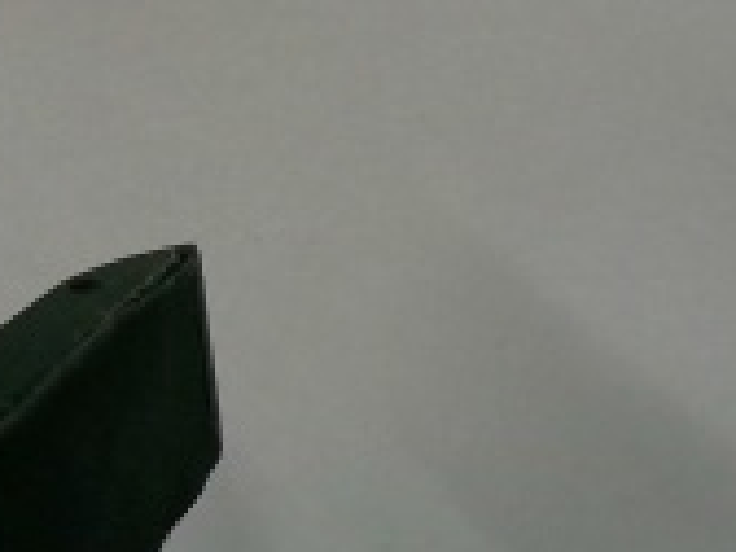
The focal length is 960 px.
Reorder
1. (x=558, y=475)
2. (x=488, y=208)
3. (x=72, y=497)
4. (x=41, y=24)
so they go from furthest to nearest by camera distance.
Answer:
(x=41, y=24)
(x=488, y=208)
(x=558, y=475)
(x=72, y=497)

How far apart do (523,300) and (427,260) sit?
1.7cm

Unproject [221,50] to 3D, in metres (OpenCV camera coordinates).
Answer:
(-0.026, -0.042, 0.184)

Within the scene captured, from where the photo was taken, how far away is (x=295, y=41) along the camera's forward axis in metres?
0.179

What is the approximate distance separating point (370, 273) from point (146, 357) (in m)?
0.067

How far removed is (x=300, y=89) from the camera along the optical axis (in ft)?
0.568

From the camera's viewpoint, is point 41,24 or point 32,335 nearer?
point 32,335

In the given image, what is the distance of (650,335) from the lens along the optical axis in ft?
0.430

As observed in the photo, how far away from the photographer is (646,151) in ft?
0.477

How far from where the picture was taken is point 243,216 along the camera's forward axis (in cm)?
16.3

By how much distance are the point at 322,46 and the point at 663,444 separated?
96mm

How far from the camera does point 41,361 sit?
7.7cm

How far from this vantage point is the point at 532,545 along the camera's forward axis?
12.4 cm

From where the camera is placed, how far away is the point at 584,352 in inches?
5.24

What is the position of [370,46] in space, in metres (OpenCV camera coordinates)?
(0.001, -0.041, 0.173)

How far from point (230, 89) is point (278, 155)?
0.019 meters

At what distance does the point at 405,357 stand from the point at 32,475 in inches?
2.93

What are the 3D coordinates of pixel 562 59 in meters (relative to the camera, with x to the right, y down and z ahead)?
(0.033, -0.037, 0.159)

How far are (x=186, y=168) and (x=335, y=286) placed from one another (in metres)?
0.039

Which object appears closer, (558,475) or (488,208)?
(558,475)

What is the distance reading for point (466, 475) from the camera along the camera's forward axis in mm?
131

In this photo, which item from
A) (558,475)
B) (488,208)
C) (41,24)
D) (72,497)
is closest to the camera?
(72,497)

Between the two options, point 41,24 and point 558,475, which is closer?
point 558,475
